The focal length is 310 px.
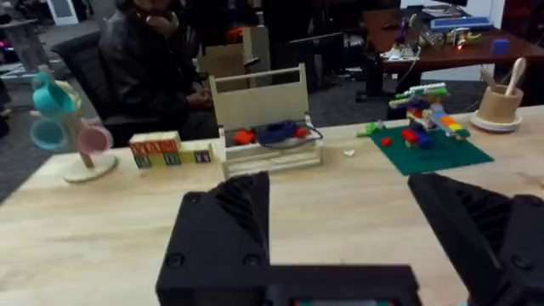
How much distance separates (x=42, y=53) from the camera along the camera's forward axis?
3.459 meters

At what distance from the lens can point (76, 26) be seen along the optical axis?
13.844 ft

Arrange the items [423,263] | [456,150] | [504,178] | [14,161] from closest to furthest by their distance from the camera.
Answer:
[423,263], [504,178], [456,150], [14,161]

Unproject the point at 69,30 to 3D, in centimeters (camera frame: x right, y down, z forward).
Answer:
(-264.4, -166.2, 408.3)

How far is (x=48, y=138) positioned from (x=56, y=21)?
4675 mm

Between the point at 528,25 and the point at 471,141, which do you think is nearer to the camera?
the point at 471,141

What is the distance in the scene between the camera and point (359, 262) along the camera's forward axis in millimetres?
384

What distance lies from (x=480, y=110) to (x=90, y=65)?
48.91 inches

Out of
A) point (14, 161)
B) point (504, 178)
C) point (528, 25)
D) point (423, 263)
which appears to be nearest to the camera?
point (423, 263)

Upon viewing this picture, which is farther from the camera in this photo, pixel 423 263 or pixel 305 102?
pixel 305 102

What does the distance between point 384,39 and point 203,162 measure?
1.528m

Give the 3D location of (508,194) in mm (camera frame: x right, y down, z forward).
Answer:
(354, 56, 458)

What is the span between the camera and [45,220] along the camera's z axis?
518mm

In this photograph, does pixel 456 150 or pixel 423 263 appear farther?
pixel 456 150

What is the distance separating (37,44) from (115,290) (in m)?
4.078

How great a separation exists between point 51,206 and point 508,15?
3603mm

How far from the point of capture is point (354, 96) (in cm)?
305.0

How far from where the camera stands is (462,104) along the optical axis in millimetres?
2614

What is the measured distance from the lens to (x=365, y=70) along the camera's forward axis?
3.049 m

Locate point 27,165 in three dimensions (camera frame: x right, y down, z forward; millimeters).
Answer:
(-1832, 70, 2343)

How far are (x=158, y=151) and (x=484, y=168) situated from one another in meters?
0.582

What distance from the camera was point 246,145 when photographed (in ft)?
1.878

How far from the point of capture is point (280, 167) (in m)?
0.560
